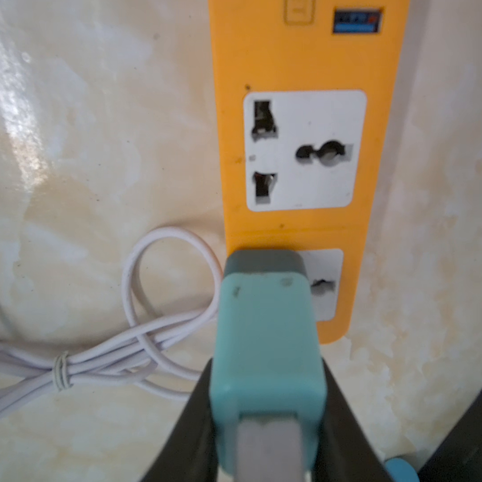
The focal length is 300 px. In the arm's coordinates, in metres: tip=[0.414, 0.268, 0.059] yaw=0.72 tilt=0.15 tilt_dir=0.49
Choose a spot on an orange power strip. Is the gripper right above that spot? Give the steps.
Orange power strip: pixel (308, 14)
Going straight down, the gripper lands at: (250, 269)
Error right in the image ≈ 0.012 m
Error up in the image ≈ 0.094 m
Image right, in the arm's axes = (cos(yaw), sin(yaw)) = (cos(0.72), sin(0.72)) = (0.752, 0.659)
Image up, in the arm's axes = (-sin(yaw), cos(yaw)) = (-0.659, 0.752)
Move = error right × image right + error up × image up = 0.012 × (0.752, 0.659) + 0.094 × (-0.659, 0.752) = (-0.053, 0.079) m
New position = tip + move = (0.414, 0.268) + (-0.053, 0.079) = (0.361, 0.347) m
Length of the move = √((-0.053)² + 0.079²) = 0.095 m
Lined up (within 0.02 m)? 0.095 ≥ 0.02, so no
